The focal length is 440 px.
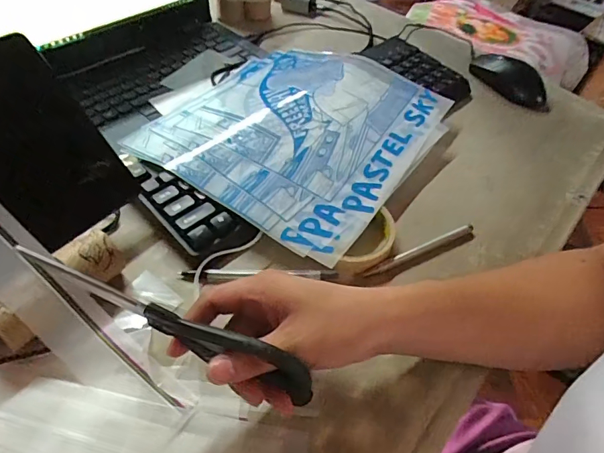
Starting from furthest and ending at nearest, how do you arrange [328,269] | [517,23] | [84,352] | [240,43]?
1. [517,23]
2. [240,43]
3. [328,269]
4. [84,352]

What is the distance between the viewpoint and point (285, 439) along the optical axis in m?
0.301

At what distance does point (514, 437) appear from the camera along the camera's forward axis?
475 mm

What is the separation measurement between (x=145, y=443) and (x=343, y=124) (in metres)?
0.366

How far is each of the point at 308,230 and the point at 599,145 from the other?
42.6 centimetres

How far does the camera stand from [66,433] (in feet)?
0.957

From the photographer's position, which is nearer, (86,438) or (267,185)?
(86,438)

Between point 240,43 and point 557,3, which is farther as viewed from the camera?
point 557,3

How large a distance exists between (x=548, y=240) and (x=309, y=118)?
0.927ft

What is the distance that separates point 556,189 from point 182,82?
47.0 centimetres

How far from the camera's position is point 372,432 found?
312 millimetres

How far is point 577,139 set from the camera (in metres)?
0.581

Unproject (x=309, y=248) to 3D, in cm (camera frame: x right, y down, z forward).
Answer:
(0.6, 2.0, 39.6)

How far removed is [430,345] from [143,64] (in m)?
0.506

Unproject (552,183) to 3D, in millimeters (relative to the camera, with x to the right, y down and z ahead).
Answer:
(292, -50, 518)

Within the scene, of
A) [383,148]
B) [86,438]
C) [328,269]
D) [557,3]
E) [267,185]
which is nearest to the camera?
[86,438]

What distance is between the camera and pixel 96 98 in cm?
52.8

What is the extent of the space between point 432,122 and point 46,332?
44.4 cm

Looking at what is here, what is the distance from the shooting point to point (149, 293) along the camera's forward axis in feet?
1.224

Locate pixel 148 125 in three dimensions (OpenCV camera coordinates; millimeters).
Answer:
(-169, -111, 482)

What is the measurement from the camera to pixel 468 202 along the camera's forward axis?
48.0 cm

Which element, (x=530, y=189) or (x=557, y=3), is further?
(x=557, y=3)

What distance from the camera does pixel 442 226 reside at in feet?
1.462
